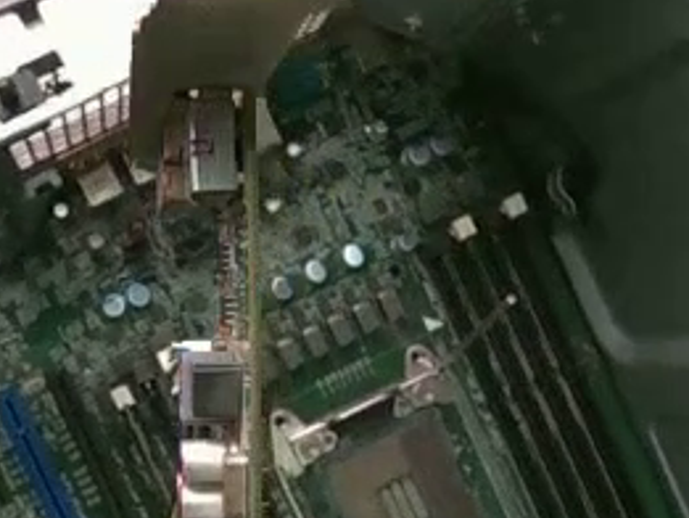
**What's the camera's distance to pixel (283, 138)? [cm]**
39.2

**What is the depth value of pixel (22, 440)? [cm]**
35.0

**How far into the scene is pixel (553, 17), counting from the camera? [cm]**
34.3

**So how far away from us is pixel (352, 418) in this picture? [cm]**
38.4

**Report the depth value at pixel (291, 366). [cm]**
37.8

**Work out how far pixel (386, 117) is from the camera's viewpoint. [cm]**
40.1

